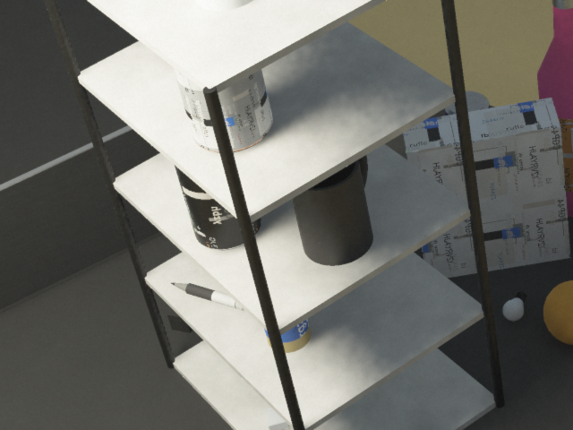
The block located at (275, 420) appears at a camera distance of 5.3 ft.
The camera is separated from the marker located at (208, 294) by 5.2 ft.
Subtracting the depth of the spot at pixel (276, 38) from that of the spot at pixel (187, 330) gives 1.8 ft.
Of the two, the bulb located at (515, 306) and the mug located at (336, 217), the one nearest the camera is the mug.
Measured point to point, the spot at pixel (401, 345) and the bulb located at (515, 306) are 0.8 ft apart.
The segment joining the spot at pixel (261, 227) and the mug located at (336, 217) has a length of 0.4 ft.
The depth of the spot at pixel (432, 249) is 5.6 ft.
